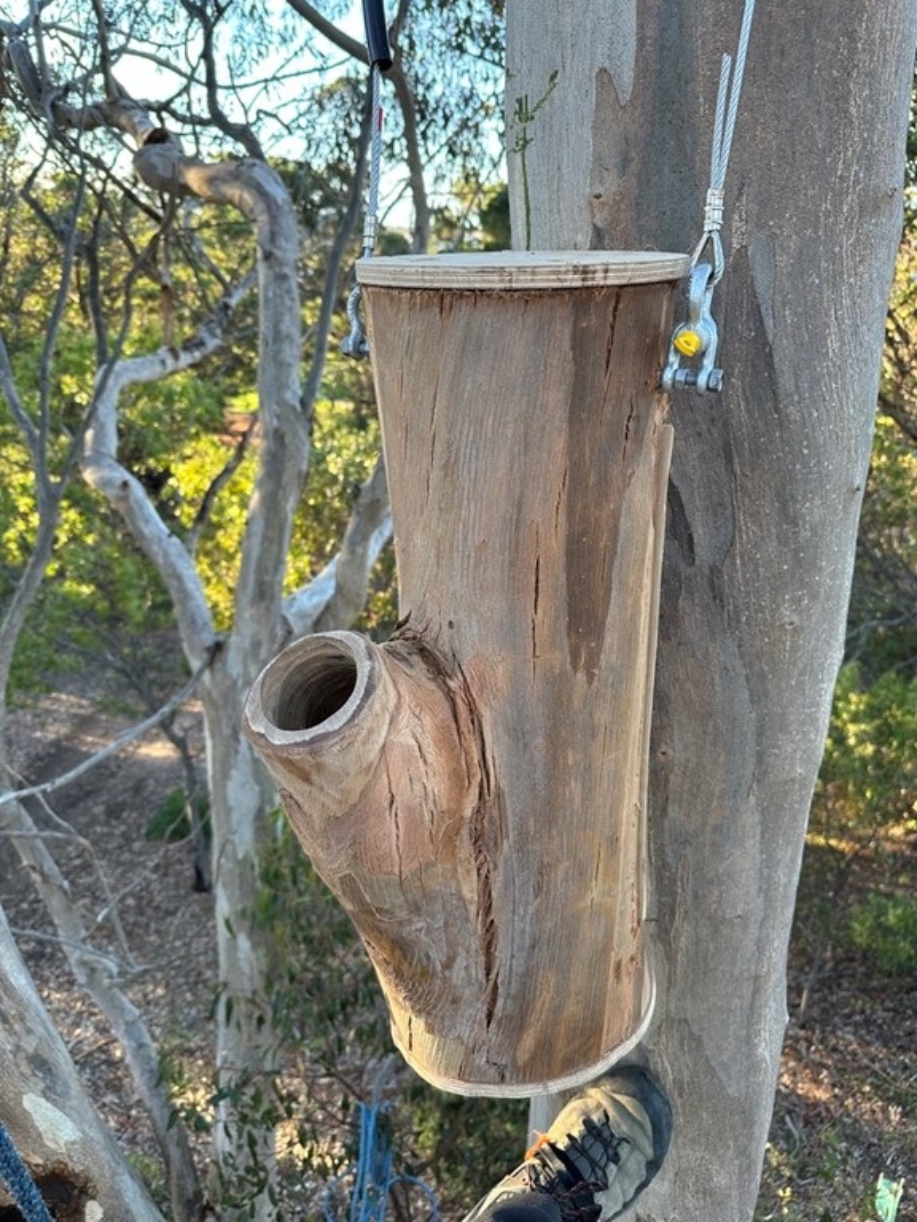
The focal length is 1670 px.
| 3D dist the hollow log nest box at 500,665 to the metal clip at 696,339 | 0.28 metres. |
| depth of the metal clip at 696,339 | 1.19 metres. |
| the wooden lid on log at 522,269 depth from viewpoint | 1.15 metres. |
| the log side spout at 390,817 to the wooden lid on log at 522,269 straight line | 0.40 metres. |
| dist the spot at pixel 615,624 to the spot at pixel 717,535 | 0.15 metres. |
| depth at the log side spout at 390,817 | 1.21 metres. |
